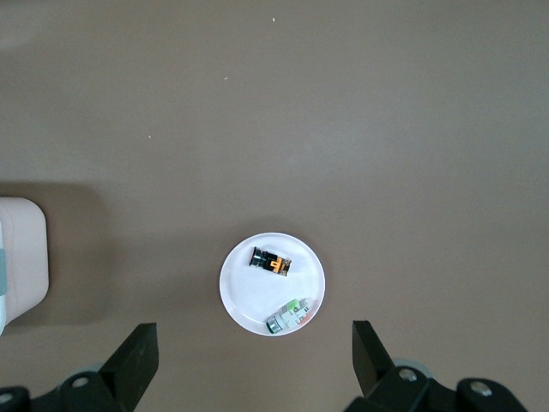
The real-world distance between the white plate at pixel column 244, row 291 and the spot at column 65, row 269 is approximately 32.4 centimetres.
The white plate at pixel column 244, row 291 lies at roughly 59.4 centimetres from the camera.
Measured from the camera, the spot at column 449, row 344 is 59.9 centimetres away.
In camera coordinates, the spot at column 454, row 375 has a depth of 60.3 centimetres.
The spot at column 417, row 384 sits 9.9 centimetres from the camera.
The range from the camera to the spot at column 220, row 221 is 58.6 centimetres.
